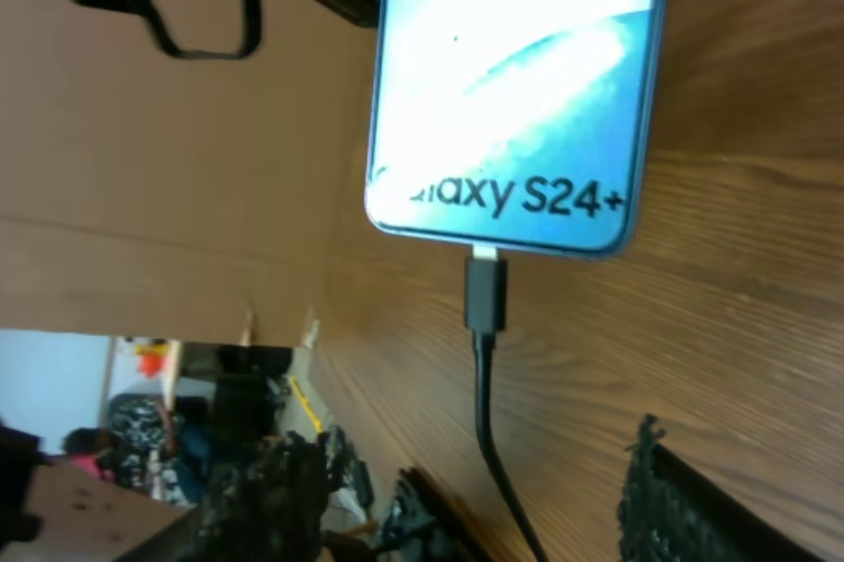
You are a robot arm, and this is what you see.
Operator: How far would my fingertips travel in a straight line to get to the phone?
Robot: 0.083m
